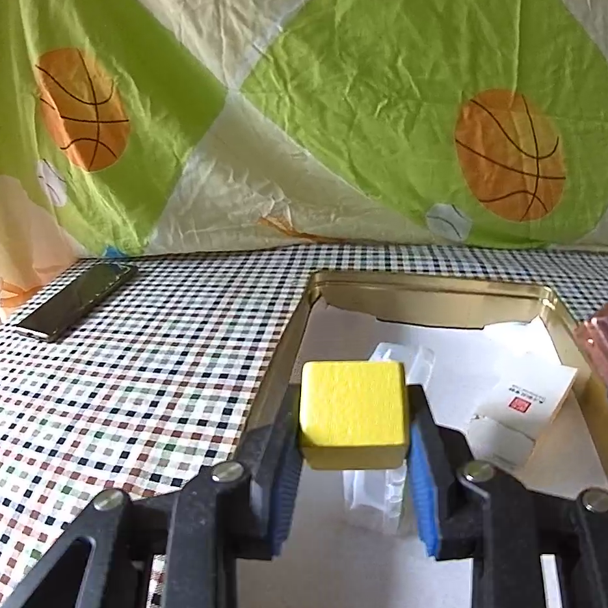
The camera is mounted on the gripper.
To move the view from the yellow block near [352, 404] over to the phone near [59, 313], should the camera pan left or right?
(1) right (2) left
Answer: (2)
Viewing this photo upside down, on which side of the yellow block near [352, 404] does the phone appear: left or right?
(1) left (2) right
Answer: (2)
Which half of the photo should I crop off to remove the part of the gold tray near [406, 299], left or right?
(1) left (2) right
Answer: (2)
